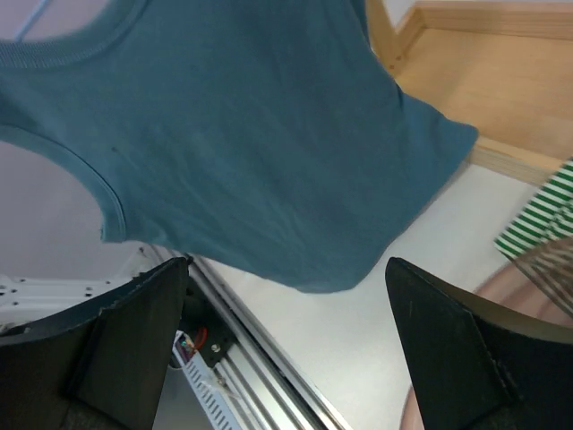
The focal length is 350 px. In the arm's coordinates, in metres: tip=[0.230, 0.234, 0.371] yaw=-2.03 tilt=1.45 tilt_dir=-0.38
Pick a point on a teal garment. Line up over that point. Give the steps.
Teal garment: pixel (242, 134)
Going straight down, the gripper lands at: (452, 373)
Offset right in the picture ≈ -0.080 m
Offset up in the picture ≈ 0.164 m
Picture right, in the arm's axes = (cos(yaw), sin(yaw)) = (cos(-2.03), sin(-2.03)) = (-0.443, -0.896)
Picture up, in the arm's axes = (-sin(yaw), cos(yaw)) = (0.896, -0.443)
Move = offset right · picture right + offset up · picture up = -0.080 · (-0.443, -0.896) + 0.164 · (0.896, -0.443) = (0.182, -0.001) m
Goal = tip + move = (0.230, 0.234) + (0.182, -0.001) = (0.412, 0.233) m
Distance to move = √(0.182² + (-0.001)²) = 0.182 m
Lined up to begin with (within 0.02 m)? 0.182 ≥ 0.02, so no
